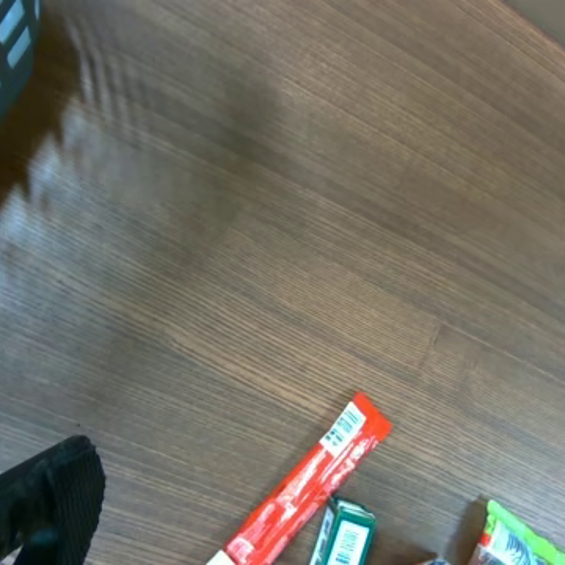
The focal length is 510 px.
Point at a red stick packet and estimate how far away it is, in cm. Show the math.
Location: (273, 523)
Opposite edges: (286, 479), (317, 507)
Size in pixels = √((317 − 286)² + (507 − 479)²) = 42 px
True size ≈ 2.6 cm
Depth = focal length × true size ÷ size in pixels = 510 × 2.6 ÷ 42 = 31.6 cm
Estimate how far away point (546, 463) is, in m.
0.383
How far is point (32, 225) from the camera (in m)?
0.293
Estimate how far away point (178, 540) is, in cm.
29.3
